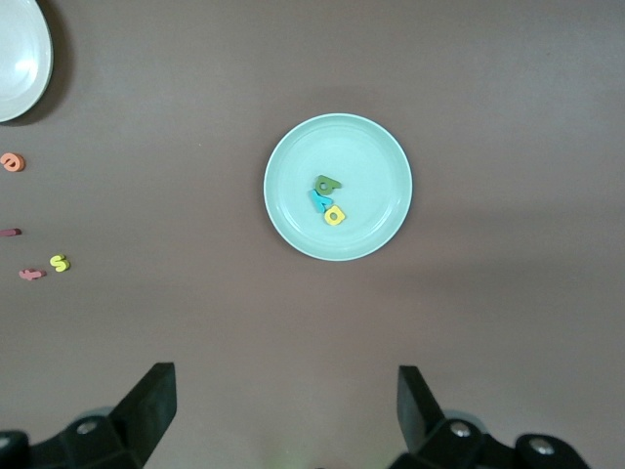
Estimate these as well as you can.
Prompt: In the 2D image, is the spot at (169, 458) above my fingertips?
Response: no

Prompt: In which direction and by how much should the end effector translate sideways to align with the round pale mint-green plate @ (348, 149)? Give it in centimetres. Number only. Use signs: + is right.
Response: +5.9

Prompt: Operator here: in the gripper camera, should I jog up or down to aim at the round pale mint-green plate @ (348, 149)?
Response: up

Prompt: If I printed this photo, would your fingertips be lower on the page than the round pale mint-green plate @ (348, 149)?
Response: yes

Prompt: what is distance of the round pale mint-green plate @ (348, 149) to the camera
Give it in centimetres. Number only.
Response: 51.3

